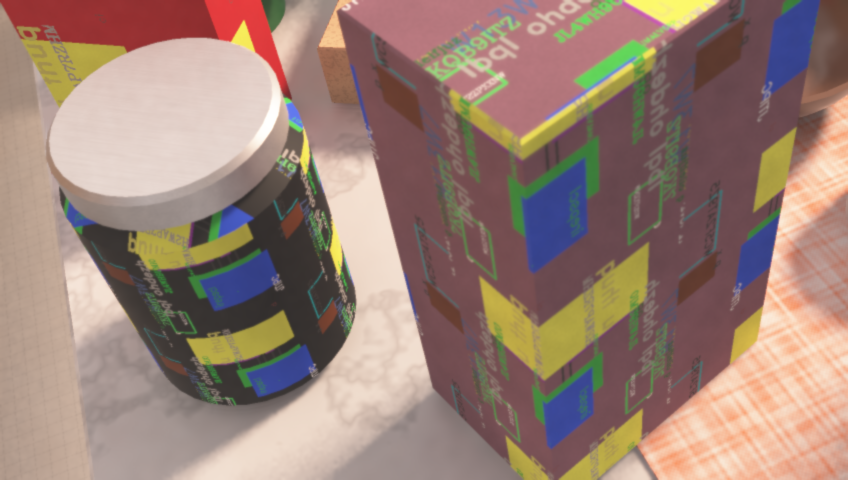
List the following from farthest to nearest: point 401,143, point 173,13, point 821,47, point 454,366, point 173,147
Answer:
point 821,47 > point 173,13 > point 454,366 > point 173,147 > point 401,143

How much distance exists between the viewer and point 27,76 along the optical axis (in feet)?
6.713

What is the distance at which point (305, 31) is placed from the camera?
52.2cm

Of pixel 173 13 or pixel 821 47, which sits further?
pixel 821 47

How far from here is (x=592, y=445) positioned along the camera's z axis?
32.2 centimetres

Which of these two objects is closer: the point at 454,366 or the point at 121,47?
the point at 454,366

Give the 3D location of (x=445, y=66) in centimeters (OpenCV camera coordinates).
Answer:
(0.5, -3.8, 22.5)

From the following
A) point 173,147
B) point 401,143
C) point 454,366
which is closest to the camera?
point 401,143

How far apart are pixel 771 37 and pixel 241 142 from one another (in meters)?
0.151

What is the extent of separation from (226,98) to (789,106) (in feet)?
0.543

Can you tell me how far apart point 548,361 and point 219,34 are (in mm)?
218

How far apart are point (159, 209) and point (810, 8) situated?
0.605 ft

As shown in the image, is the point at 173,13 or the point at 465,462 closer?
the point at 465,462

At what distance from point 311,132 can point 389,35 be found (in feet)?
0.797

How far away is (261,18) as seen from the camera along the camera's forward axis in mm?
449

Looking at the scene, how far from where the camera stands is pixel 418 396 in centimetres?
37.5

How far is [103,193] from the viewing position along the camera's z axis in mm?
300

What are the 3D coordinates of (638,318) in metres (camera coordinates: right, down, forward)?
(0.061, 0.022, 0.291)

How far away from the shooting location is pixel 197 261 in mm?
313

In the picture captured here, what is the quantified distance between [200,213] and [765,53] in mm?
163

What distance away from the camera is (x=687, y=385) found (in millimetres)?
347

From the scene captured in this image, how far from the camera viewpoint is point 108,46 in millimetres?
436

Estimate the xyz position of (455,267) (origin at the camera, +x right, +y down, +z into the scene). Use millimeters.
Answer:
(9, 7, 280)
